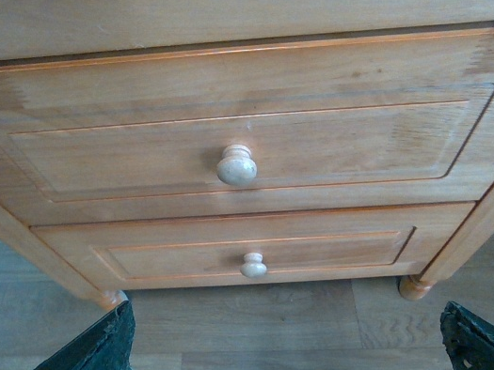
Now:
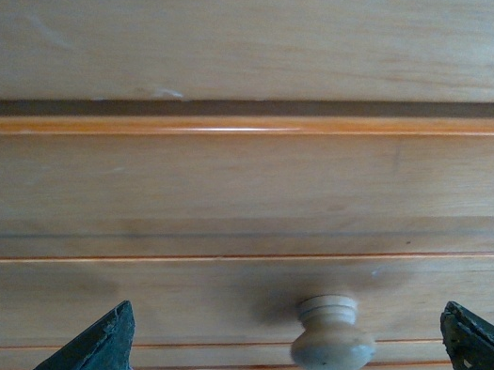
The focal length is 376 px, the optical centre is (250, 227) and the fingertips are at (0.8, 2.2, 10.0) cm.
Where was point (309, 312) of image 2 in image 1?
[225, 153]
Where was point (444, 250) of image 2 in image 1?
[274, 110]
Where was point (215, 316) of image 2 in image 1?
[184, 163]
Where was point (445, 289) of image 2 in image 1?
[290, 138]
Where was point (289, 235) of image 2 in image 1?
[200, 105]
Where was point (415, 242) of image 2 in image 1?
[258, 107]
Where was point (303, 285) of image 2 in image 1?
[218, 138]
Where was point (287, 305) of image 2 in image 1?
[216, 153]
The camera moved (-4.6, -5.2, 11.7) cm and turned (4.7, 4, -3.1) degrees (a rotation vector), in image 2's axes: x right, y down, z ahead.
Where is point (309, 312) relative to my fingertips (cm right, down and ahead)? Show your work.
Same point in image 1: (225, 153)
Lens distortion: small
With the camera's turn undone = (225, 153) rotated by (-4.7, -4, 3.1) degrees = (202, 182)
Shift in y = 182 − 312 = -130 px
Pixels from centre = 182 − 227 = -45 px
Depth = (focal length × move down − pixels from centre × move ahead) ÷ shift = (376 × (-5.2) − (-45) × 11.7) ÷ (-130) = (-1955.2 − (-526.5)) ÷ (-130) = -1428.7 ÷ (-130) = 11.0 cm
Right of the camera = (x − centre x) × depth ÷ focal length = (309 − 250) × 11.0 ÷ 376 = 1.7 cm
Down from the camera = (y − centre y) × depth ÷ focal length = (312 − 227) × 11.0 ÷ 376 = 2.5 cm
Offset = (right, down, depth) − fingertips = (1.7, 2.5, 11.0) − (0.8, 2.2, 10.0) = (0.9, 0.3, 1.0) cm
Between the fingers? maybe
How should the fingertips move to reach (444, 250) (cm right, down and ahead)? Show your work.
Same point in image 1: (274, 110)
Lens distortion: small
With the camera's turn undone = (274, 110) rotated by (-4.7, -4, 3.1) degrees = (253, 144)
Shift in x = 253 − 444 = -191 px
Pixels from centre = 253 − 250 = 3 px
Depth = (focal length × move right − pixels from centre × move ahead) ÷ shift = (376 × (-4.6) − 3 × 11.7) ÷ (-191) = (-1729.6 − 35.1) ÷ (-191) = -1764.7 ÷ (-191) = 9.2 cm
Right of the camera = (x − centre x) × depth ÷ focal length = (444 − 250) × 9.2 ÷ 376 = 4.7 cm
Down from the camera = (y − centre y) × depth ÷ focal length = (250 − 227) × 9.2 ÷ 376 = 0.6 cm
Offset = (right, down, depth) − fingertips = (4.7, 0.6, 9.2) − (0.8, 2.2, 10.0) = (3.9, -1.6, -0.8) cm
Between the fingers? no
